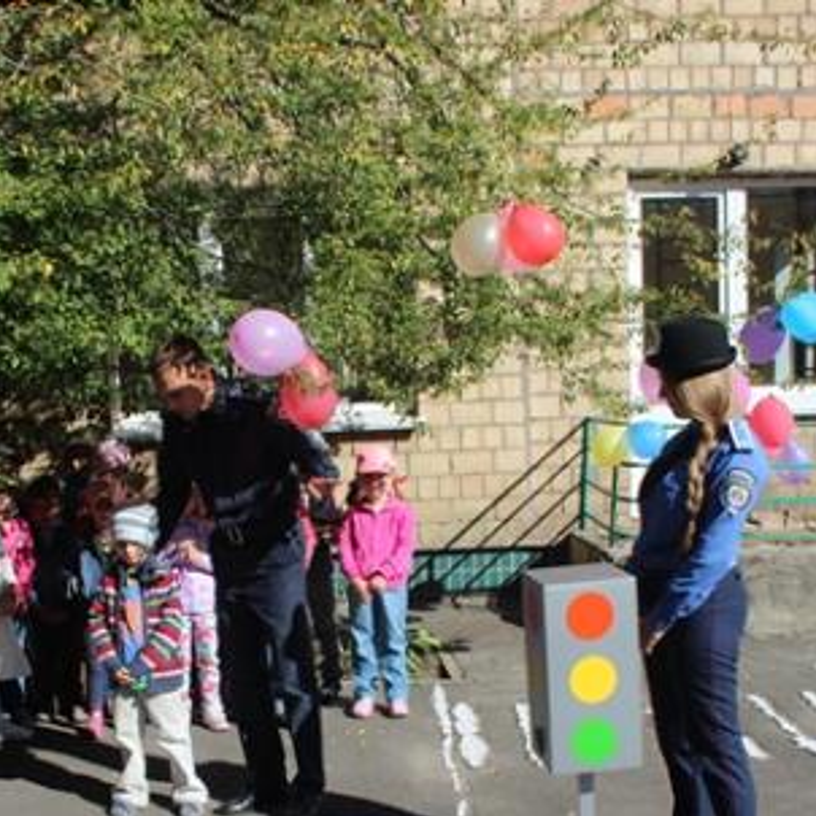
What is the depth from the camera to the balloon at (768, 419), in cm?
859.4
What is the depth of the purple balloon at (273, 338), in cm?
634.0
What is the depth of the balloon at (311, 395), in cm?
665.2
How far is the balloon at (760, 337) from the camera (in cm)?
865.6
